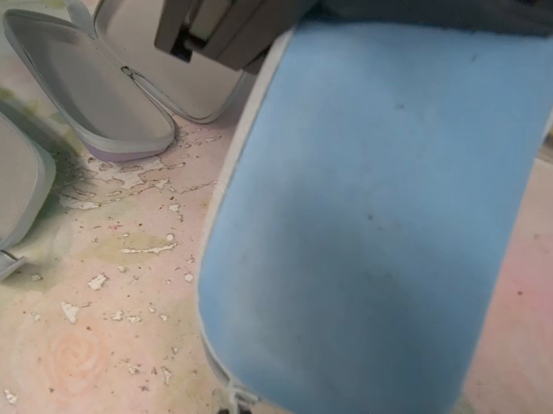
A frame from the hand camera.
The camera's distance to the lilac sleeve near 112,88 comes out to 291 millimeters.
Measured from the camera, the point at 386,106 is 95 millimeters away.
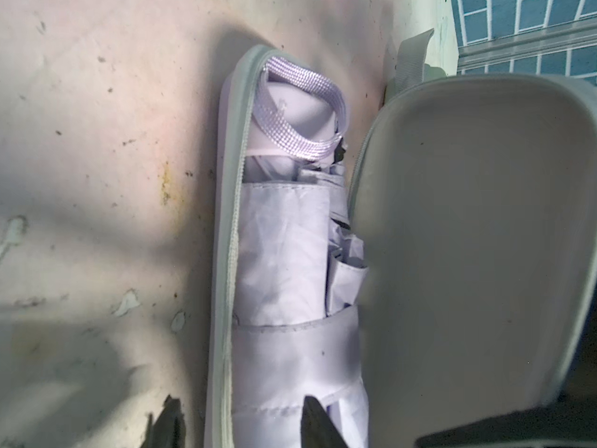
The camera's distance to the lilac umbrella near 290,261 comes out to 117 millimeters.
Measured from the camera, the point at 184,200 is 106 millimeters away.
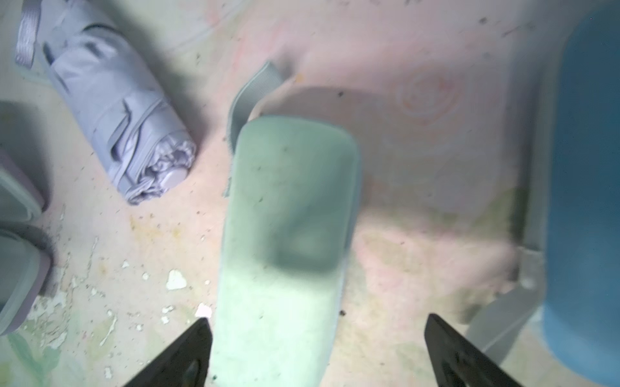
The camera's distance to the point at 224,82 comes out to 173 millimeters.
Measured from the camera, the point at 315,223 is 111 millimeters away.
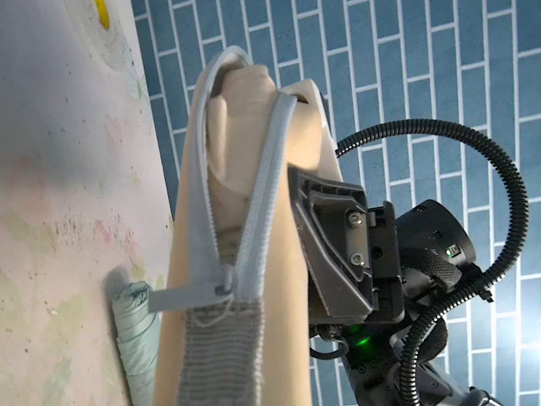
The camera's distance to the cream umbrella near 237,139 comes out to 117 millimeters.
Measured from the camera, the point at 59,394 is 198 millimeters away.
